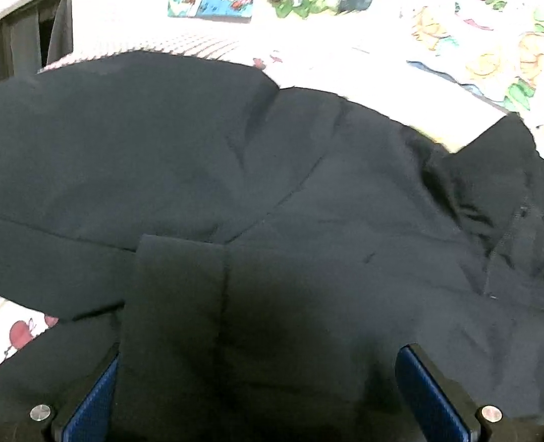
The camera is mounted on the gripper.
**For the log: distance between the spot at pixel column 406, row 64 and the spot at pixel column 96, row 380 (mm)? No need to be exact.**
674 millimetres

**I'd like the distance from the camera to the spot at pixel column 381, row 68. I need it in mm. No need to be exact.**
566 millimetres

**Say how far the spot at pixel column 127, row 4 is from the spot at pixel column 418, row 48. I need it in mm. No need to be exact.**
803 millimetres

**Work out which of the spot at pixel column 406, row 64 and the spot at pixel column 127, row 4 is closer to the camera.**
The spot at pixel column 406, row 64

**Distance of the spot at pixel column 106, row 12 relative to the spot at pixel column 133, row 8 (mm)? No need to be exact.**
140 millimetres

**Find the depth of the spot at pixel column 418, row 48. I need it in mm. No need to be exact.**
502 millimetres

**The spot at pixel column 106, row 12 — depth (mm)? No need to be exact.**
745 millimetres

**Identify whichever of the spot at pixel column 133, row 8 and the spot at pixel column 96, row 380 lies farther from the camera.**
The spot at pixel column 133, row 8

